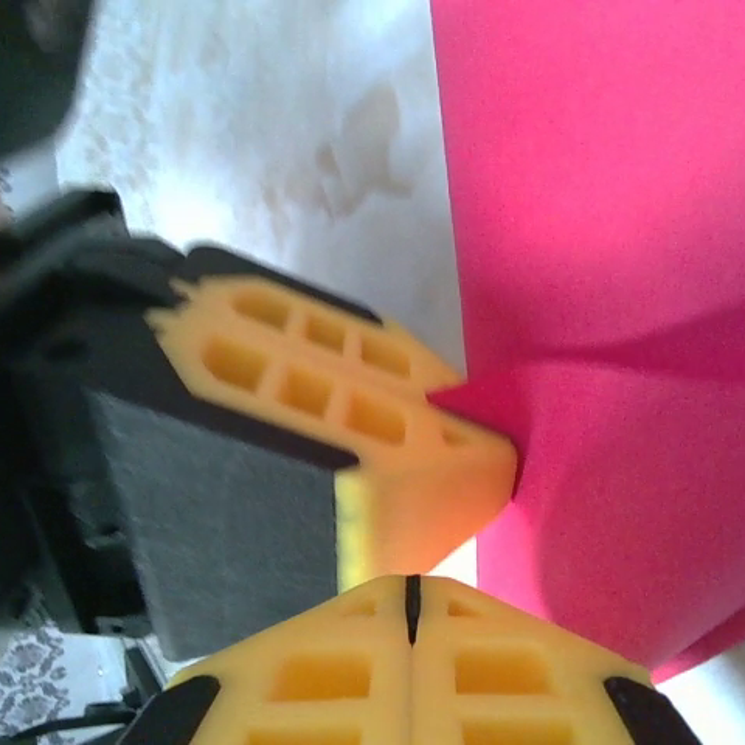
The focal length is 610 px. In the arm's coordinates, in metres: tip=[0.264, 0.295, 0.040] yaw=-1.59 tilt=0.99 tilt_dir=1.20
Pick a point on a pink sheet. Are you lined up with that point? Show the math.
Pink sheet: pixel (679, 174)
Going straight down, the gripper lands at: (553, 557)
Gap right in the picture ≈ 0.021 m
Gap up in the picture ≈ 0.064 m
Picture right, in the arm's axes = (cos(yaw), sin(yaw)) = (cos(-1.59), sin(-1.59)) = (-0.019, -1.000)
Picture up, in the arm's axes = (-sin(yaw), cos(yaw)) = (1.000, -0.019)
Move = gap right * picture right + gap up * picture up = 0.021 * (-0.019, -1.000) + 0.064 * (1.000, -0.019) = (0.064, -0.022) m
Target = tip + move = (0.264, 0.295) + (0.064, -0.022) = (0.328, 0.273) m
Length of the move = sqrt(0.064^2 + (-0.022)^2) = 0.068 m
Lined up (within 0.02 m)? 0.068 >= 0.02, so no
